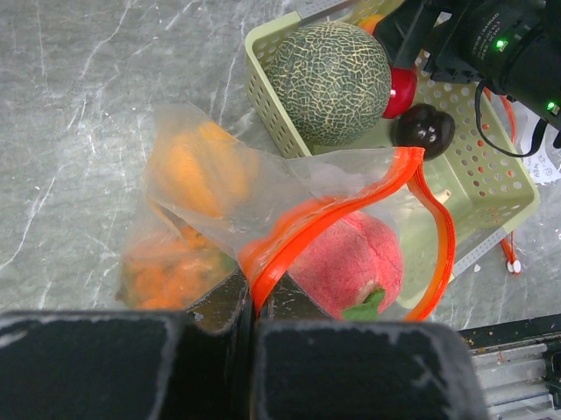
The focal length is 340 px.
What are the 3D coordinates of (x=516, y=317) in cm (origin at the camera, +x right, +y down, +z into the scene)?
(30.8, 13.7, 44.1)

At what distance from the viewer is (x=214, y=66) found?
38.0 cm

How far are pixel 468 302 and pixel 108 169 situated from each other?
1.455 ft

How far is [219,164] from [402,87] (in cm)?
20.9

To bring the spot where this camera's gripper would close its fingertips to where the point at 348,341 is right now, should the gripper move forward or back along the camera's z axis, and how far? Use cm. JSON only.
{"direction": "back", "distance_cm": 11.7}

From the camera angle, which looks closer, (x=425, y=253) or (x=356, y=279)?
(x=356, y=279)

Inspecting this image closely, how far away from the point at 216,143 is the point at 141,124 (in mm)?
94

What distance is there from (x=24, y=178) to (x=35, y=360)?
1.207 ft

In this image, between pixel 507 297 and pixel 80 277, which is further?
pixel 507 297

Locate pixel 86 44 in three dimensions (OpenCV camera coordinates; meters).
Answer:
(-0.199, -0.173, 0.349)

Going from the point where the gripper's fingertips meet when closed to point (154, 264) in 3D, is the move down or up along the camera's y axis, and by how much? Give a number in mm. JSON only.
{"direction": "down", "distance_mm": 27}

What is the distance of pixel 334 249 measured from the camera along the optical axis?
0.170 metres

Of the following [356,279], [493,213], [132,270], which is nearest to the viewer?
[356,279]

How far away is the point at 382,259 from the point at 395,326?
155mm

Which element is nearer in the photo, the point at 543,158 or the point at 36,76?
the point at 36,76

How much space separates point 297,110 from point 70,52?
0.242 meters

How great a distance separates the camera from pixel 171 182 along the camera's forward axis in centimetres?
31.1

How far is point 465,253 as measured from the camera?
0.342 m

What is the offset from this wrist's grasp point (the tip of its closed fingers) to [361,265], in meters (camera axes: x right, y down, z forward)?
(0.040, 0.008, 0.025)

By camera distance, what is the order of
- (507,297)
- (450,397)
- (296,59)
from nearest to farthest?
(450,397), (296,59), (507,297)

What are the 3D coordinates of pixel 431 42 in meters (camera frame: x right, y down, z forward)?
(0.133, -0.148, 0.297)

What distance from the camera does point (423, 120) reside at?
375mm

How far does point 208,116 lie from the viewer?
1.211 ft

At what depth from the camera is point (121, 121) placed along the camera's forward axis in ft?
1.145

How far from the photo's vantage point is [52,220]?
1.060ft

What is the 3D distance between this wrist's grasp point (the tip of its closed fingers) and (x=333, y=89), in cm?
19.2

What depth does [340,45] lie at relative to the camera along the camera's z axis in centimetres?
28.2
